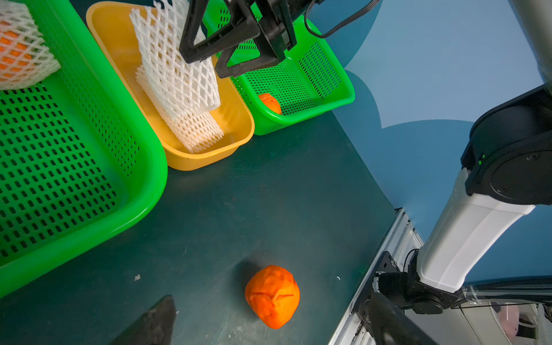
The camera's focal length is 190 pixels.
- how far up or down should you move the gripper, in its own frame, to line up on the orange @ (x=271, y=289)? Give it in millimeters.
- It's 144 mm down in the gripper's frame.
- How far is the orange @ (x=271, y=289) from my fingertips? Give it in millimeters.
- Around 179 mm, I'd say.
